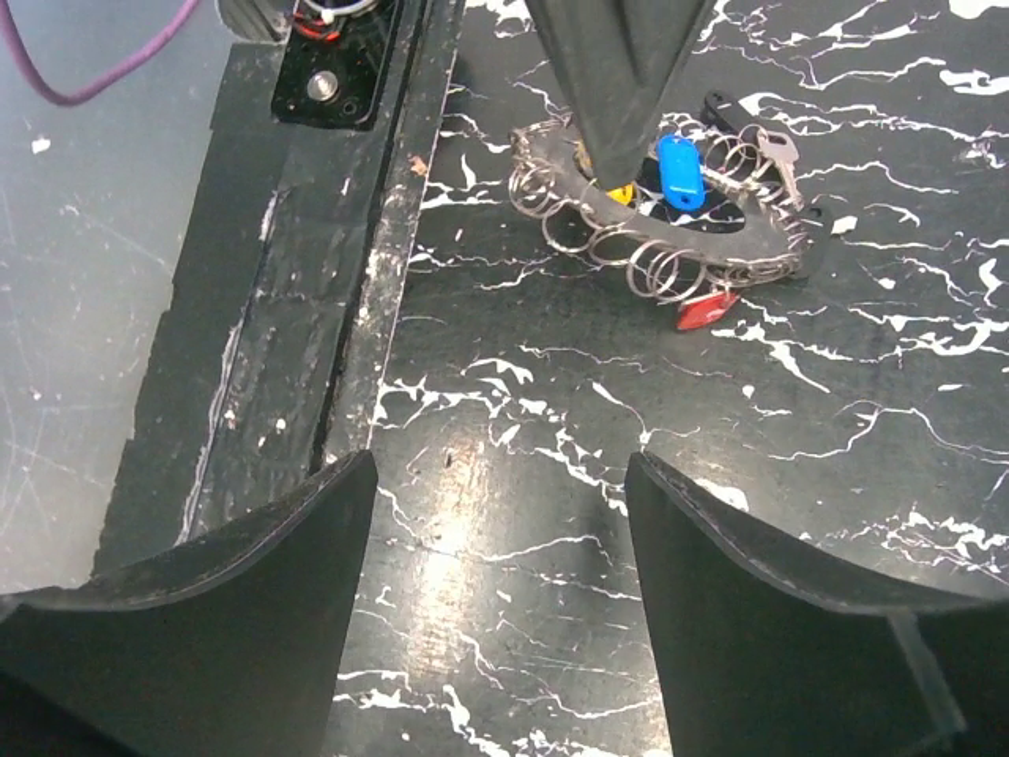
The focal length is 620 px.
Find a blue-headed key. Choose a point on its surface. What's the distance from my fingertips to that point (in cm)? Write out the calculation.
Where the fingertips would meet: pixel (499, 467), depth ≈ 14.9 cm
Blue-headed key: pixel (678, 156), depth ≈ 31.6 cm
Ahead = object depth - fingertip depth = 31.6 - 14.9 = 16.7 cm
Right of the fingertips ≈ 9.1 cm
Down from the fingertips ≈ -13.7 cm
Total distance = √(ahead² + right² + down²) = √(16.7² + 9.1² + (-13.7)²) = 23.4 cm
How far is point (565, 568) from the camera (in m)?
0.316
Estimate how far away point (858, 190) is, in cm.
32.7
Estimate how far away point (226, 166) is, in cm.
39.5
